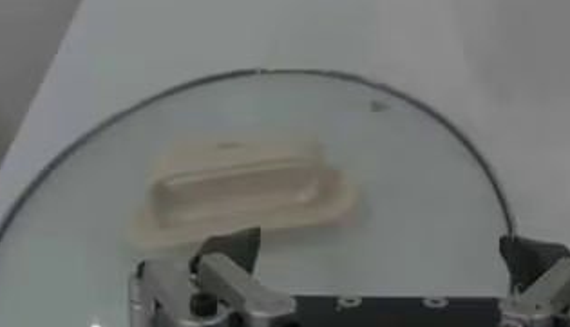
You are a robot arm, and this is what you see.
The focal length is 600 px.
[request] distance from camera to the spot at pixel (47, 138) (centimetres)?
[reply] 42.1 cm
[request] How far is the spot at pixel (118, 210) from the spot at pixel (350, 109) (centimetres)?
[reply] 15.5 cm
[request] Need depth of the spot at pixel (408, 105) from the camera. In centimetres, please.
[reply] 38.9 cm
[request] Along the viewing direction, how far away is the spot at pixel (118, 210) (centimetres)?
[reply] 36.0 cm
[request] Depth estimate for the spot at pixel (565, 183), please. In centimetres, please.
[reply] 33.6 cm
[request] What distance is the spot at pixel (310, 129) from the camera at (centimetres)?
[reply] 38.5 cm
